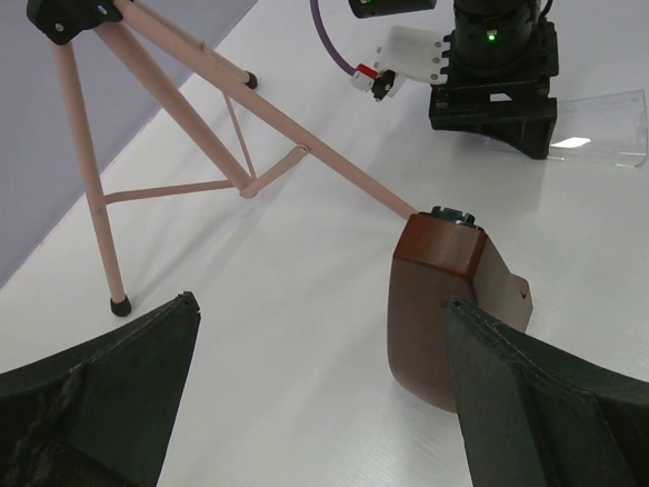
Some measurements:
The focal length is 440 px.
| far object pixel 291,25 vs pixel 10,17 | pixel 291,25 |
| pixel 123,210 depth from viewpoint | 22.5 inches |
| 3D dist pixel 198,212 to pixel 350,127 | 8.2 inches |
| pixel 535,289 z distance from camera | 14.3 inches |
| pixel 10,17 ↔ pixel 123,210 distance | 9.2 inches |
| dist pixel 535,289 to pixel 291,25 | 19.6 inches |
